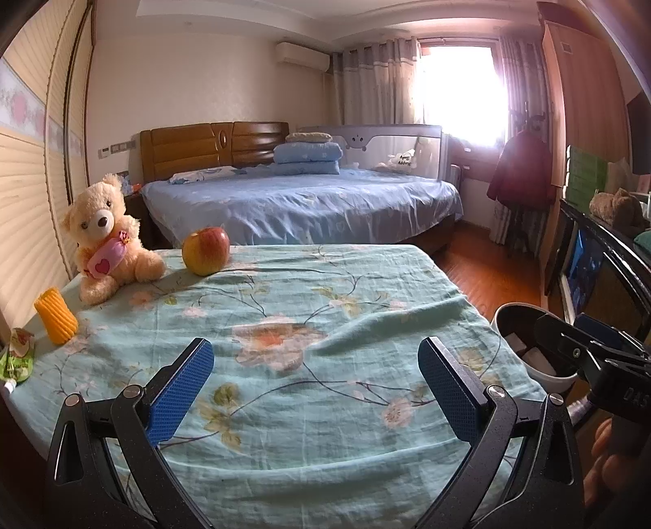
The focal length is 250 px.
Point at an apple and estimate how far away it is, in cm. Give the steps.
Pixel: (206, 256)
Opposite edges: (200, 229), (213, 274)
Apparent size = √((213 - 200)² + (274 - 229)²) = 47 px
Real size ≈ 8.1 cm
Depth = focal length · real size / apparent size = 250 · 8.1 / 47 = 43.1 cm
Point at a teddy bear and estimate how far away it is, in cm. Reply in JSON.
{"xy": [108, 240], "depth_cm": 32.3}
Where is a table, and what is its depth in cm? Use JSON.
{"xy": [326, 285], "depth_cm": 39.7}
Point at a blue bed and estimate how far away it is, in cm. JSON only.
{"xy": [301, 204], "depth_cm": 73.1}
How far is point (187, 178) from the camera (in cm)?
185.3
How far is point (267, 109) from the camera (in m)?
2.563
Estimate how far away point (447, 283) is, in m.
0.387
